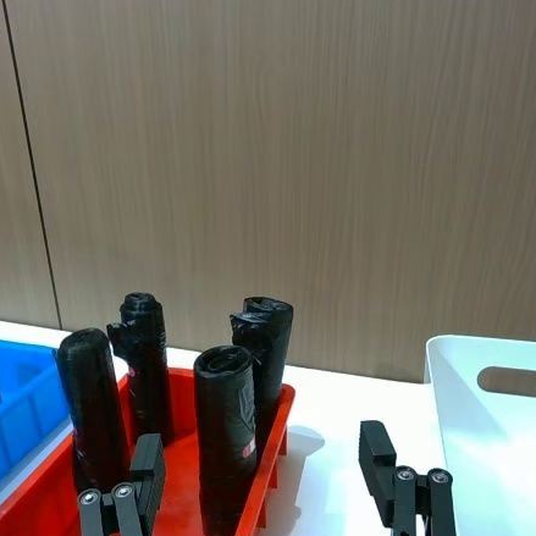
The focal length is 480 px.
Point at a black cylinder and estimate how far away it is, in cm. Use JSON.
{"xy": [221, 369], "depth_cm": 33.7}
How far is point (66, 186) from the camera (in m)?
0.67
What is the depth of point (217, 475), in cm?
36.0
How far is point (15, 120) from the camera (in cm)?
65.9
